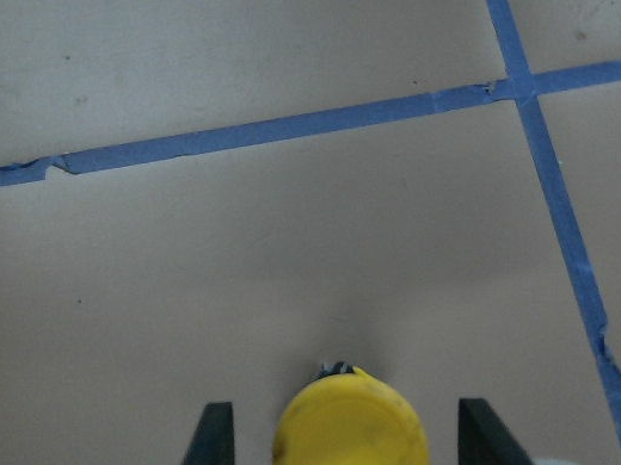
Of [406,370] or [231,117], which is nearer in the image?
[406,370]

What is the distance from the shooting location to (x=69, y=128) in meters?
0.24

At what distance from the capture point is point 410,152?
0.24m

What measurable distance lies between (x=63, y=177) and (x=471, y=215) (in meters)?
0.17

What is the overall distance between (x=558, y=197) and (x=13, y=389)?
23.1cm

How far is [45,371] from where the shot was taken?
0.21 m

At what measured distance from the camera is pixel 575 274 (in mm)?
225

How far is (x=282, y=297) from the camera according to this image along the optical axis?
0.22 metres

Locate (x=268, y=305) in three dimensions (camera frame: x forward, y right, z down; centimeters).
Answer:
(22.0, -1.7, 2.9)

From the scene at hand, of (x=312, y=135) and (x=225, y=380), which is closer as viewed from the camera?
(x=225, y=380)

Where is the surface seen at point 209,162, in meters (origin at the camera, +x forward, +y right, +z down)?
(0.233, -0.043, -0.029)

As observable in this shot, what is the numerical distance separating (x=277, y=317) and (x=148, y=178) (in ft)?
0.26

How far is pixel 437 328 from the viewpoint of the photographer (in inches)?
8.64

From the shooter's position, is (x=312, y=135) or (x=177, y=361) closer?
(x=177, y=361)

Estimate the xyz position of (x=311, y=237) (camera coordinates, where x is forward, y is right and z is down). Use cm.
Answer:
(22.7, 0.0, 0.2)

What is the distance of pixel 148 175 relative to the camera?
0.760 ft

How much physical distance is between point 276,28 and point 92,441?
188 mm

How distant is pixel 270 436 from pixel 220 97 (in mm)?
141

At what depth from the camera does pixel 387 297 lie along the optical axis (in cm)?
22.2

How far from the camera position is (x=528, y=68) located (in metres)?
0.25

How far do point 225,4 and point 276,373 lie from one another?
0.539ft
